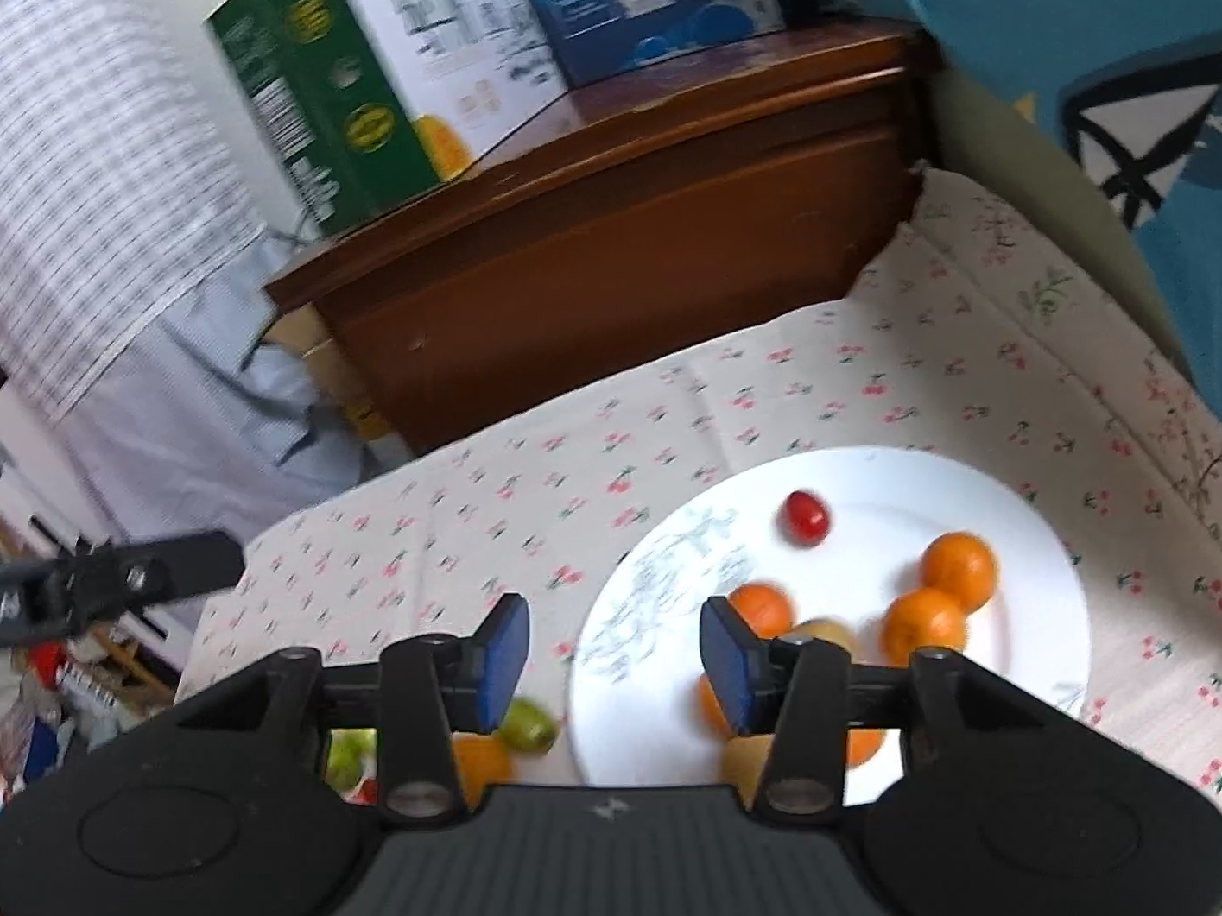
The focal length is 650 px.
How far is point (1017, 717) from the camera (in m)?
0.064
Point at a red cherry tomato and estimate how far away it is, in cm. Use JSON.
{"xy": [806, 515], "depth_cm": 26.7}
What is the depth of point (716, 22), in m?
0.463
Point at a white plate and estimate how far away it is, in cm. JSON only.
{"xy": [1041, 570], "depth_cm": 20.2}
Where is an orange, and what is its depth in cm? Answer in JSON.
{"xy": [484, 760], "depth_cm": 23.2}
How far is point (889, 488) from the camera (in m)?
0.270
